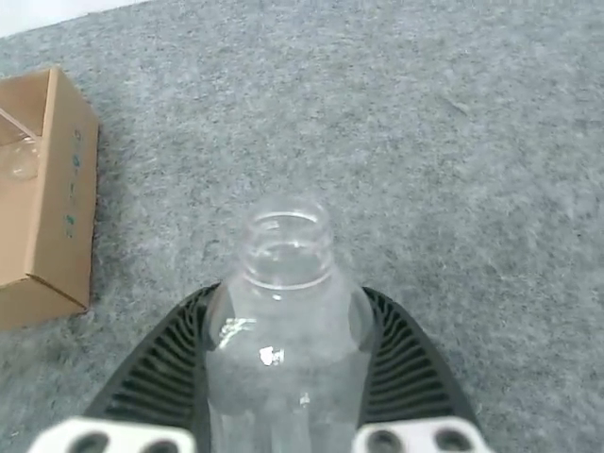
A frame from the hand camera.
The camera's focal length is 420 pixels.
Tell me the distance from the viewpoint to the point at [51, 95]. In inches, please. 10.2in
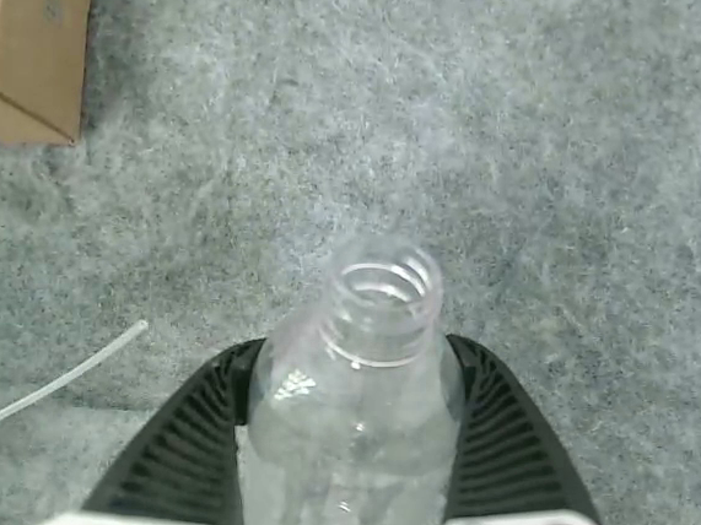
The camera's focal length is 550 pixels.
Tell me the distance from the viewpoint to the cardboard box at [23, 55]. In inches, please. 6.7in
